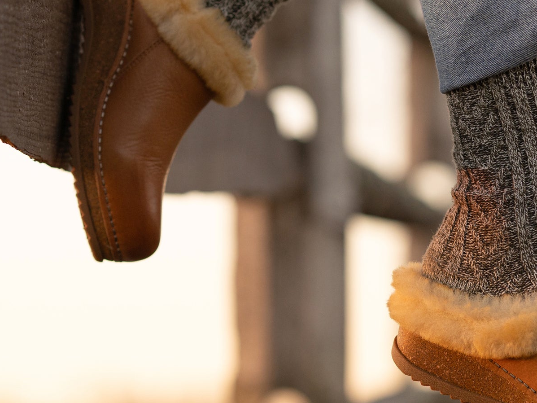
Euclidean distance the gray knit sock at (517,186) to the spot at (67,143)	30.0 centimeters
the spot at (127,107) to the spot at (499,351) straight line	29.5 centimeters
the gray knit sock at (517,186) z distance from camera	87.5 centimeters
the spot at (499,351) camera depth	87.6 centimeters
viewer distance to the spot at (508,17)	81.1 centimeters
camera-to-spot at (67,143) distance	86.7 centimeters
